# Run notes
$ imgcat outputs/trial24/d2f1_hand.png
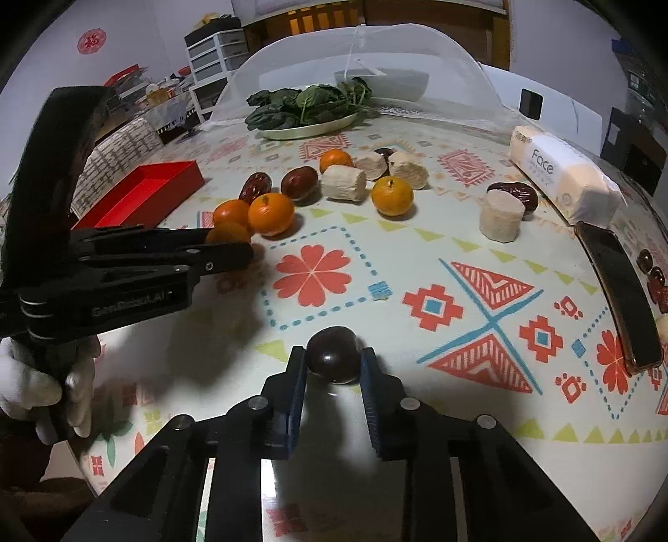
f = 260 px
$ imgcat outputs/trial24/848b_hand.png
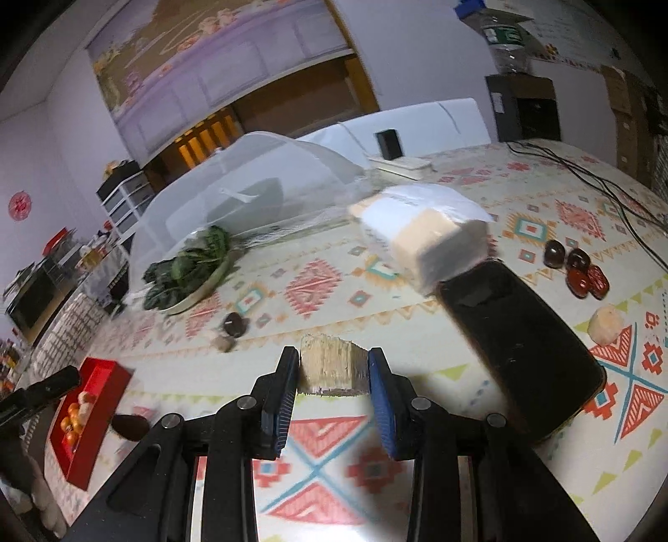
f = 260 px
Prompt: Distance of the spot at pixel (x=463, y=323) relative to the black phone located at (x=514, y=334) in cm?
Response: about 4.1 cm

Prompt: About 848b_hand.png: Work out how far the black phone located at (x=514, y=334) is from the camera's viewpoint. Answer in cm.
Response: about 14.6 cm

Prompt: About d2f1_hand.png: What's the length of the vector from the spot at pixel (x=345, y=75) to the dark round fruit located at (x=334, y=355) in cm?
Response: about 44.6 cm

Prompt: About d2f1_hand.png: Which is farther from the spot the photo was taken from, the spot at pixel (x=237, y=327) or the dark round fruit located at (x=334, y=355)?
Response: the spot at pixel (x=237, y=327)

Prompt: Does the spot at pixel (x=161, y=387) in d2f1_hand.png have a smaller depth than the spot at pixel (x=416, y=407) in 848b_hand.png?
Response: no

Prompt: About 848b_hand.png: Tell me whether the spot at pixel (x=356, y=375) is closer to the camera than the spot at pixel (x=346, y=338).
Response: yes

